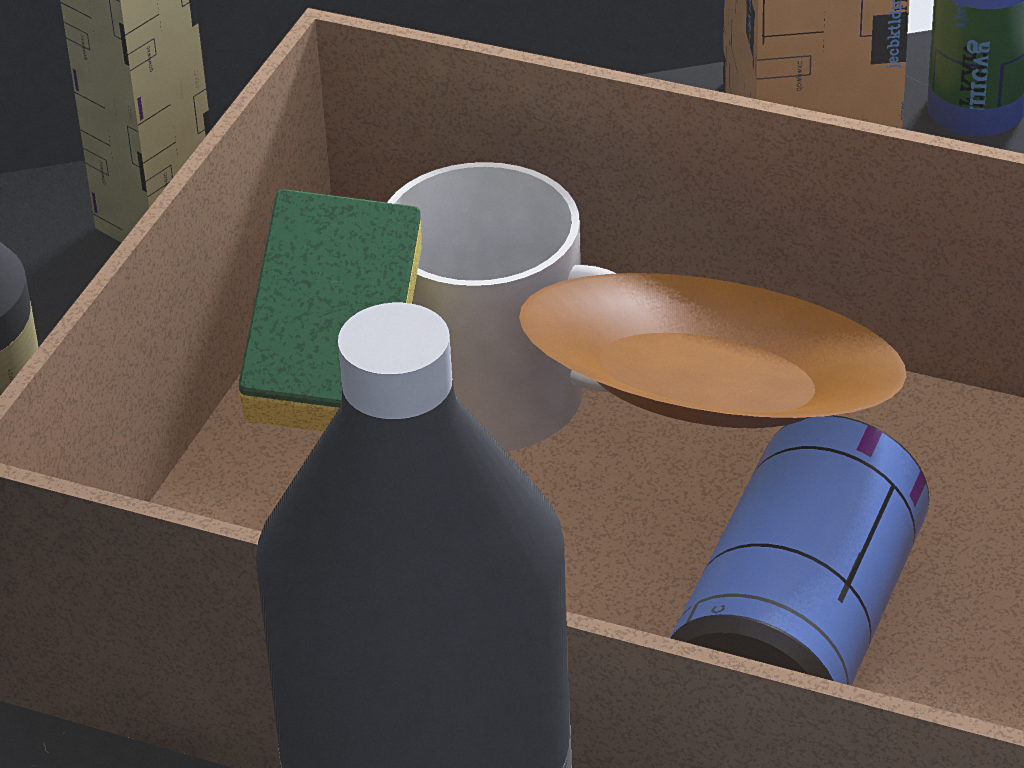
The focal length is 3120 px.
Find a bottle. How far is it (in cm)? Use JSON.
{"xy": [413, 577], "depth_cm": 85.0}
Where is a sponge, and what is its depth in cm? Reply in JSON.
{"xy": [317, 295], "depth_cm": 117.3}
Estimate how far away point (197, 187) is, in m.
1.222
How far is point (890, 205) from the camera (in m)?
1.240
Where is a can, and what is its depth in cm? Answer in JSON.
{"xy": [811, 550], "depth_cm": 111.9}
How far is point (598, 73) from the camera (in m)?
1.257
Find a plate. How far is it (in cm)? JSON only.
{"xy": [712, 349], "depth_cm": 119.5}
